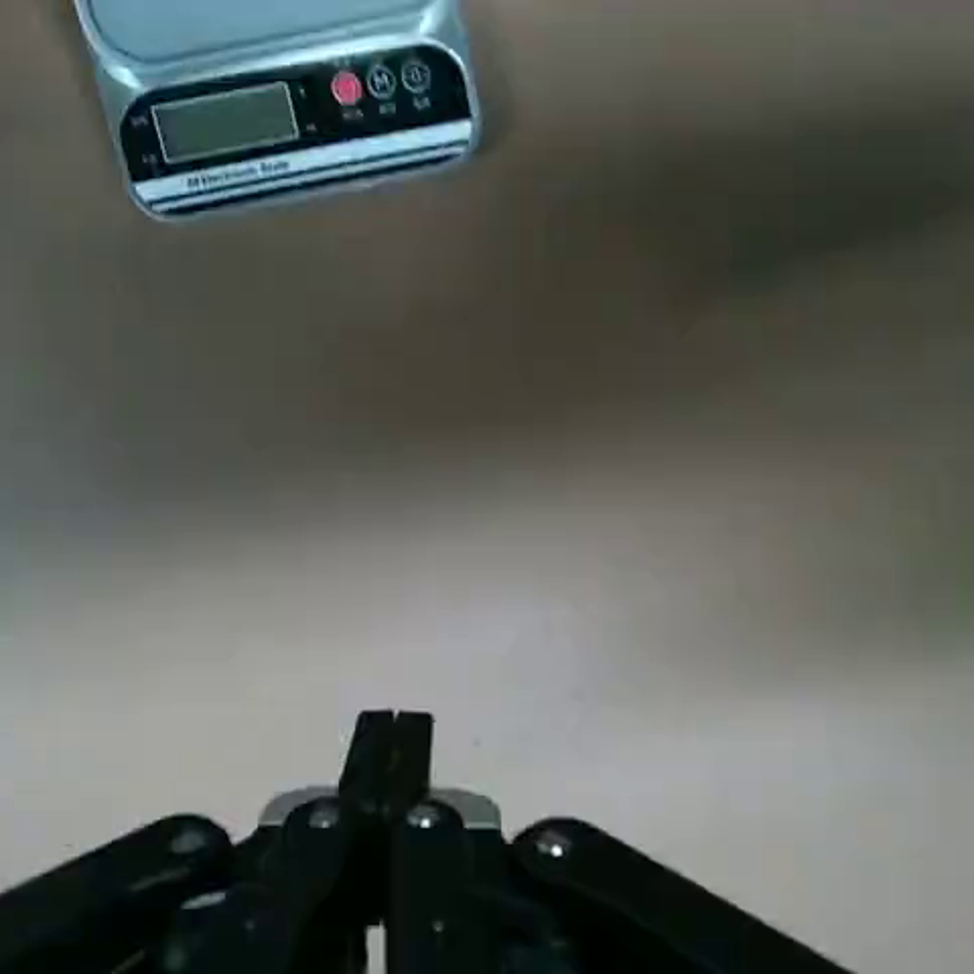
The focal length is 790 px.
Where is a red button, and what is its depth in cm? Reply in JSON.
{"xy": [348, 90], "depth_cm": 32.0}
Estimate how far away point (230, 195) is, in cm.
32.0
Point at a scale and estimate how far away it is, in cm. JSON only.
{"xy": [236, 100], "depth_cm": 31.4}
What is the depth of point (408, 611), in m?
0.376
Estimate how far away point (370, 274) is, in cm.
35.1
